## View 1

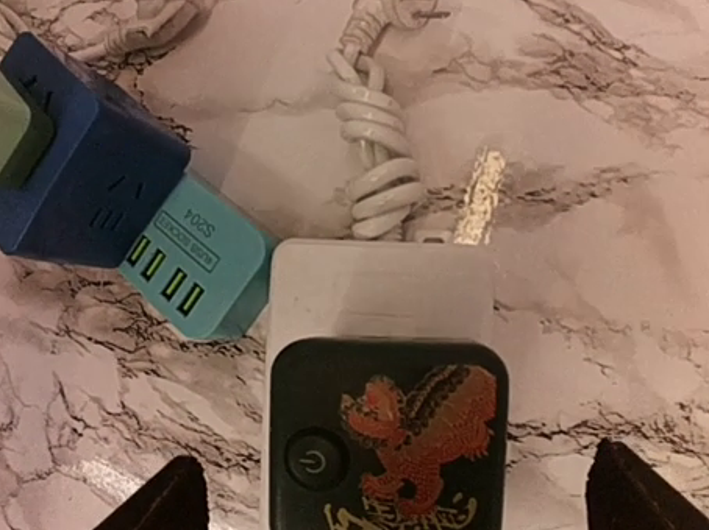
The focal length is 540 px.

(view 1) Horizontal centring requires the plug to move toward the right.
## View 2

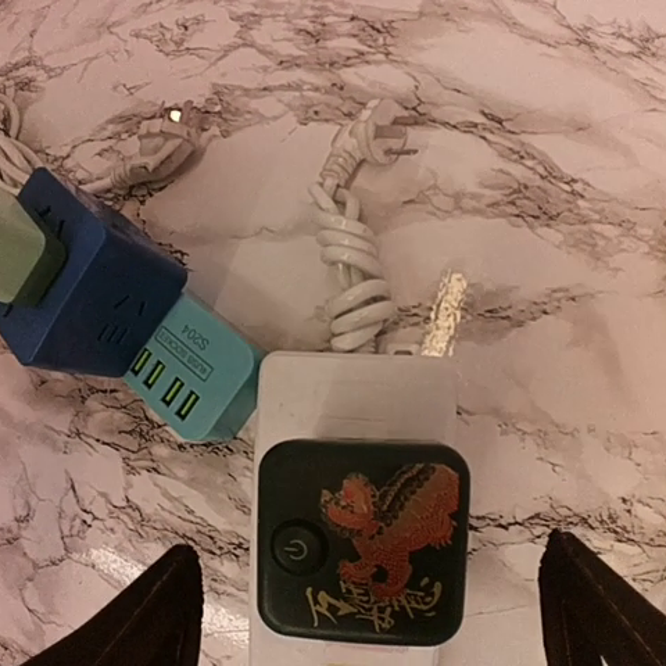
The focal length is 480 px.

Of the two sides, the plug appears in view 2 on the left.
